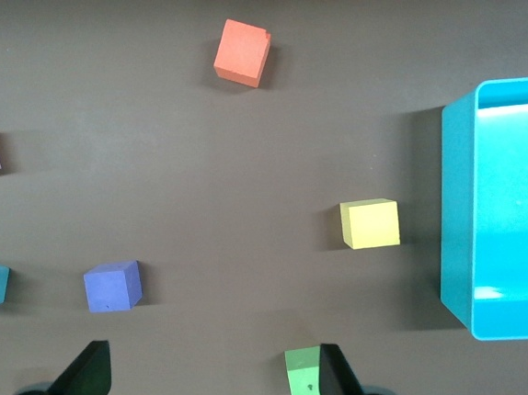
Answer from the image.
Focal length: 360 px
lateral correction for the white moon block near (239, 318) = not in this picture
